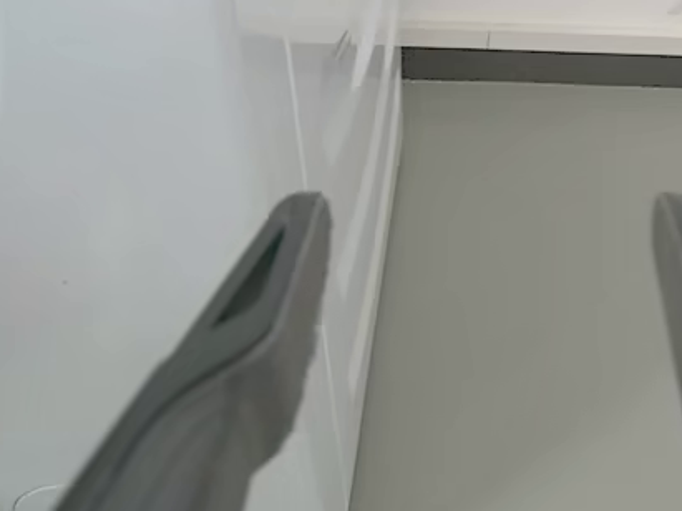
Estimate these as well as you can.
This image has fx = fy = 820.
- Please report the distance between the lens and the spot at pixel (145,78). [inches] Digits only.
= 10.5
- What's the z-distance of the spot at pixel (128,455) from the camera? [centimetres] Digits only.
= 7.8
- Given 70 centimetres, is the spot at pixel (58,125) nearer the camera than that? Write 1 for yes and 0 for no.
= 1
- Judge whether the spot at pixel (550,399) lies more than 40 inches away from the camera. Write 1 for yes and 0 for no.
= 0
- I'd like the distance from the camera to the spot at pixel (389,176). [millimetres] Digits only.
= 753
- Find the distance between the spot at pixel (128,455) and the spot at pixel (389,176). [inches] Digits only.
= 26.9
